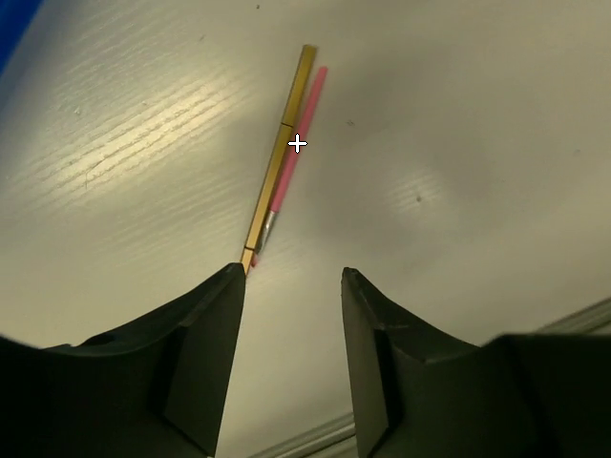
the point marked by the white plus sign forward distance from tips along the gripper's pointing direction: 3.3 inches
